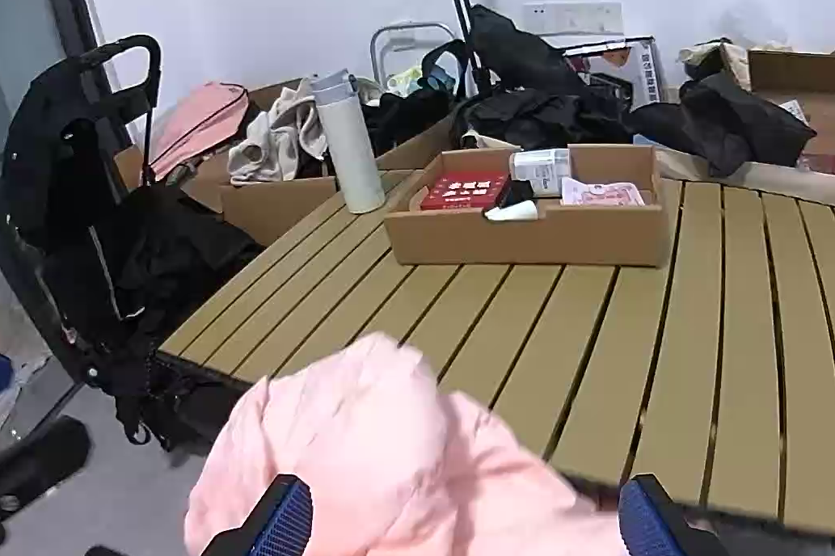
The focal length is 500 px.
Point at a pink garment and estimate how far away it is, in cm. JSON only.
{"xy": [411, 495], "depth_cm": 25.9}
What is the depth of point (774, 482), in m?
0.297
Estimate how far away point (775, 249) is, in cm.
50.0
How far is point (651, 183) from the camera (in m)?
0.634
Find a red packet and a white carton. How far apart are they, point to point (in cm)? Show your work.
Red packet: at (462, 191), depth ≈ 65.7 cm
White carton: at (540, 166), depth ≈ 62.6 cm
Gap in the image plane ≈ 10.7 cm
Depth gap = 65.7 - 62.6 = 3.1 cm
Total distance = √(gap in the image plane² + depth gap²) = √(10.7² + 3.1²) = 11.1 cm
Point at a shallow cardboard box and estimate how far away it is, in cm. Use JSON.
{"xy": [530, 239], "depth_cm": 52.5}
